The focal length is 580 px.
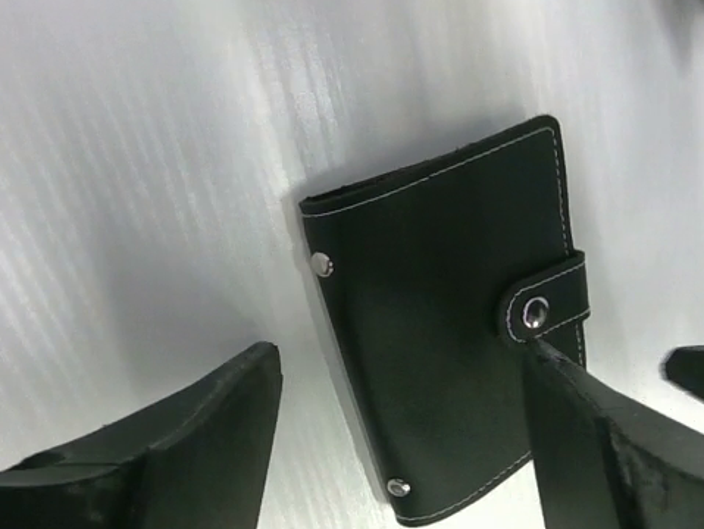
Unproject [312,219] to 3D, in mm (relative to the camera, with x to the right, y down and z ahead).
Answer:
(-10, -11, 143)

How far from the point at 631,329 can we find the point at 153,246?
178 millimetres

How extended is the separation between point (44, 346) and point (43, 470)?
6.9 cm

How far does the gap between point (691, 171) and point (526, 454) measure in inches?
5.04

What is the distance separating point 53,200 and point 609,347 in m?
0.19

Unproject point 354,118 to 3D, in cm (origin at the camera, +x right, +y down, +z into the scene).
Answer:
(0.1, -3.8, 15.1)

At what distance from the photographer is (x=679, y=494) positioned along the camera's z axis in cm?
6.0

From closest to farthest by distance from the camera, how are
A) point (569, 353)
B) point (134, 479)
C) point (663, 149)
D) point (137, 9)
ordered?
point (134, 479) < point (137, 9) < point (569, 353) < point (663, 149)

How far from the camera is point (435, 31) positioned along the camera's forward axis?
157 mm

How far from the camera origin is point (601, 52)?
0.601ft

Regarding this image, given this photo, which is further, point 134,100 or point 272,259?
point 272,259

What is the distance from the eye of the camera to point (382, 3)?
0.15 metres

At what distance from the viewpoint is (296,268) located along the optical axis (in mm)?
152

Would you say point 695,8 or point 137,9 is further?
point 695,8

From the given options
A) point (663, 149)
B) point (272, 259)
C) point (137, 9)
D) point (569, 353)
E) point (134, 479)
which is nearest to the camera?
point (134, 479)

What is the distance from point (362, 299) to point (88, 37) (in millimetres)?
83

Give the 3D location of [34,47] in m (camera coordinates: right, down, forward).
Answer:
(-0.063, -0.043, 0.120)

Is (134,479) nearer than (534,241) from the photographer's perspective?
Yes

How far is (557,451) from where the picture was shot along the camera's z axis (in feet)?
0.36

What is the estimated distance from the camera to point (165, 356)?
0.467ft

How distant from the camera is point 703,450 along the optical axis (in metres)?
0.07

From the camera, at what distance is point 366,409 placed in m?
0.16

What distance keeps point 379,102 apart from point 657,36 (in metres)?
0.11
